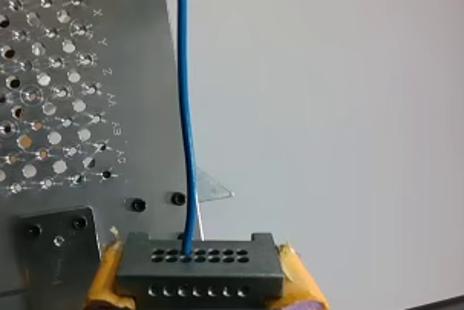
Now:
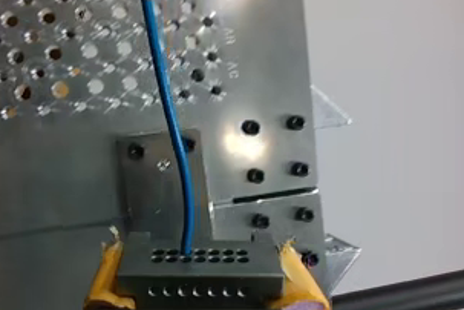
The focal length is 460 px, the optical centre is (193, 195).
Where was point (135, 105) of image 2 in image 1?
[34, 189]
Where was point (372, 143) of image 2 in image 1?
[257, 212]
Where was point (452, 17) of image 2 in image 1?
[320, 103]
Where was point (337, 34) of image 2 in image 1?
[218, 121]
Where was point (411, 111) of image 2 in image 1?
[290, 183]
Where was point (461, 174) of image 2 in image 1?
[342, 236]
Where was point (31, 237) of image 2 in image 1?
out of view
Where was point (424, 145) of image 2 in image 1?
[305, 211]
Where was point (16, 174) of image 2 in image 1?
out of view
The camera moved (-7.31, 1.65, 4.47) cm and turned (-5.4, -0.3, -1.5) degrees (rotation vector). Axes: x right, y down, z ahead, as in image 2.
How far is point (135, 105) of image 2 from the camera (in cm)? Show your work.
Match in image 1: (34, 189)
Lens distortion: small
Corrected for the turn = (34, 189) rotated by (5.4, 0.3, 1.5) degrees = (37, 141)
Shift in x = 37 - 135 = -98 px
Pixels from centre = 37 - 193 = -156 px
Depth = (focal length * move right - pixels from centre * move ahead) / shift = (460 * (-7.31) - (-156) * 4.47) / (-98) = (-3362.6 - (-697.32)) / (-98) = -2665.28 / (-98) = 27.2 cm
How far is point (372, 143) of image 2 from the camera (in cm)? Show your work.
Match in image 1: (257, 212)
Lens distortion: small
Corrected for the turn = (257, 212) rotated by (5.4, 0.3, 1.5) degrees = (260, 170)
Shift in x = 260 - 372 = -112 px
Pixels from centre = 260 - 193 = 67 px
Depth = (focal length * move right - pixels from centre * move ahead) / shift = (460 * (-7.31) - 67 * 4.47) / (-112) = (-3362.6 - 299.49) / (-112) = -3662.09 / (-112) = 32.7 cm
